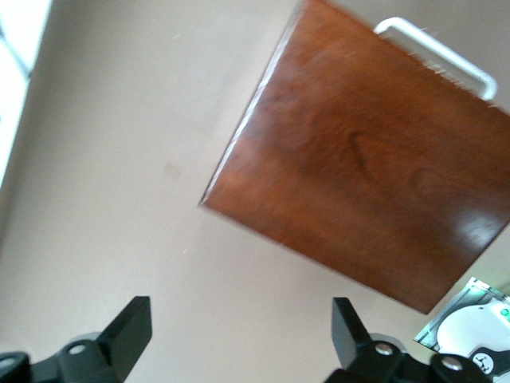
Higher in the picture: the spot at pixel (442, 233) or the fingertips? the spot at pixel (442, 233)
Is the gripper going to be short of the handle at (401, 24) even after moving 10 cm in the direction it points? yes
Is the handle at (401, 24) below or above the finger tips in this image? above
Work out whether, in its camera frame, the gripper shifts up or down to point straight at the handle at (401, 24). up
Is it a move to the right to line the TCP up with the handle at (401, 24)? yes
